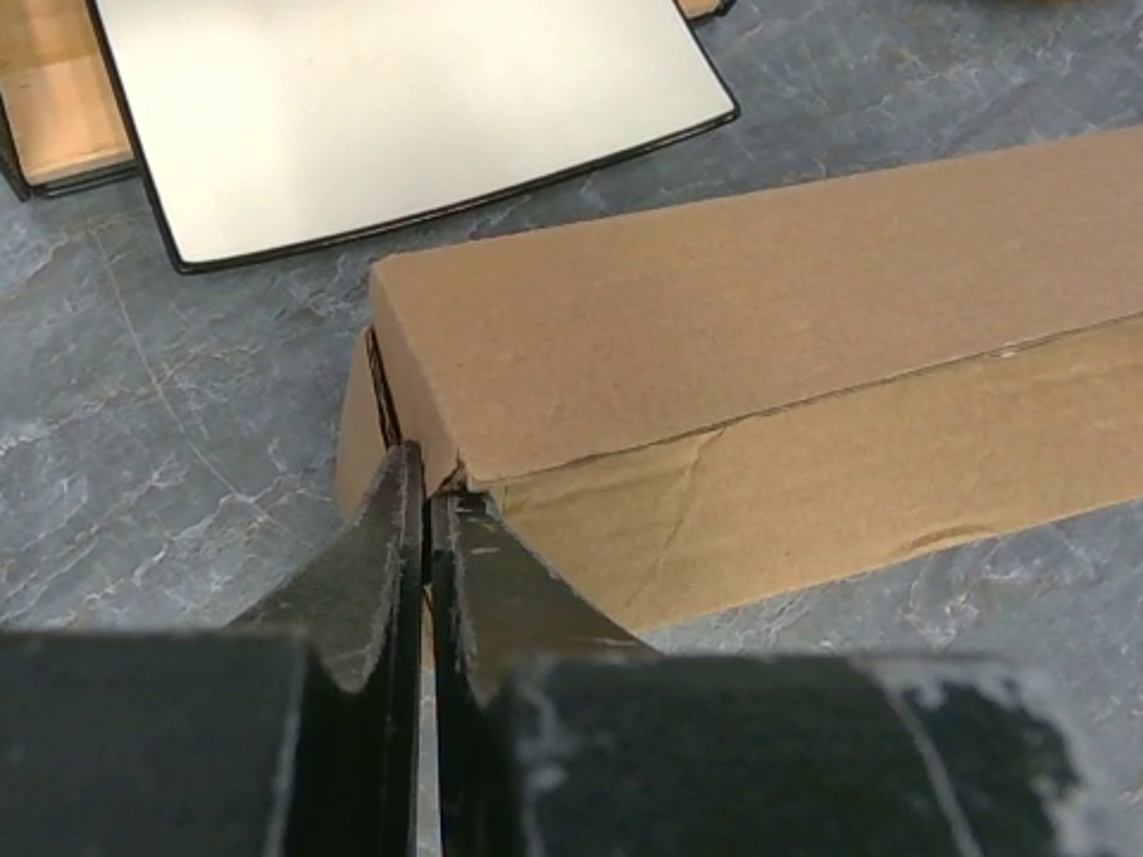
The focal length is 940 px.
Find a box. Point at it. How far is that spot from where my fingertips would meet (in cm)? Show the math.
Where the fingertips would meet: at (432, 470), depth ≈ 14.9 cm
Box: at (727, 403), depth ≈ 13.6 cm
Forward = object depth - fingertip depth = 13.6 - 14.9 = -1.3 cm
Right of the fingertips ≈ 4.3 cm
Down from the fingertips ≈ -1.1 cm
Straight-line distance = √(forward² + right² + down²) = √((-1.3)² + 4.3² + (-1.1)²) = 4.6 cm
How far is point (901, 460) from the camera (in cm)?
16.4
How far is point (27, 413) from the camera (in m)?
0.324
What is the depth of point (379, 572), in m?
0.095
